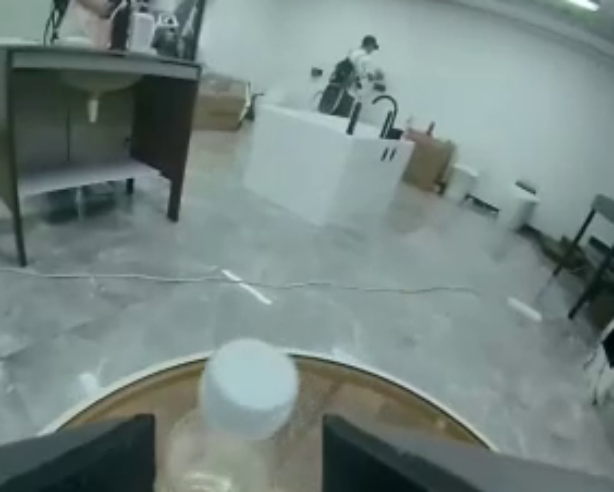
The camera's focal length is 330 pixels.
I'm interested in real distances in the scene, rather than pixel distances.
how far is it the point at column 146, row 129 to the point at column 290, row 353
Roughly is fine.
Around 1.4 m, point to point.

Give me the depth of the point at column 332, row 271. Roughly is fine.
I'd estimate 1.6 m.

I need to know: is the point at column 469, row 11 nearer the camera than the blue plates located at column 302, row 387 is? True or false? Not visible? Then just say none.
none

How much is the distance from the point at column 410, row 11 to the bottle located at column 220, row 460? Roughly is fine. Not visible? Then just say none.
The distance is about 5.2 m.

